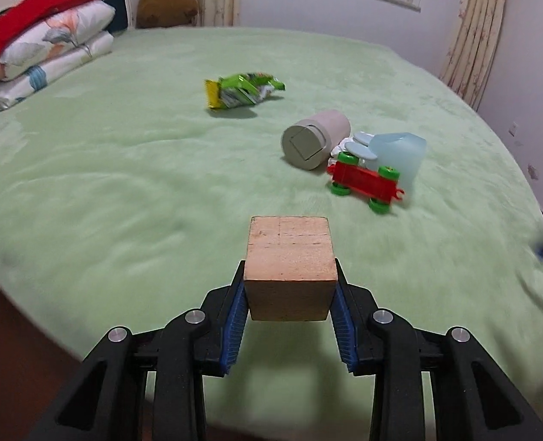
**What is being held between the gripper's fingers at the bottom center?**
A wooden block

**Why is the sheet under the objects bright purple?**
The sheet isn't purple; it is pale green.

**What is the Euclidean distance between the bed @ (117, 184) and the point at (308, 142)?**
about 192 mm

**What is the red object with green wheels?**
A toy car

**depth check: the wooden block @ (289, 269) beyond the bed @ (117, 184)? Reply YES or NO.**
NO

